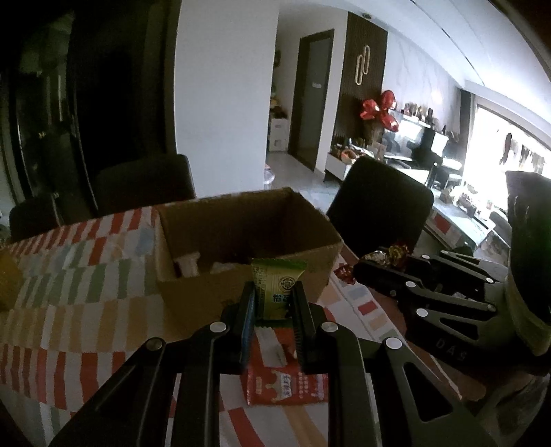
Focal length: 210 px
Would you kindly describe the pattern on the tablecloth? The tablecloth has a pattern of colourful stripes.
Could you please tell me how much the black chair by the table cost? Sorry, the photo can't tell me that.
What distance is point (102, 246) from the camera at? 40.9cm.
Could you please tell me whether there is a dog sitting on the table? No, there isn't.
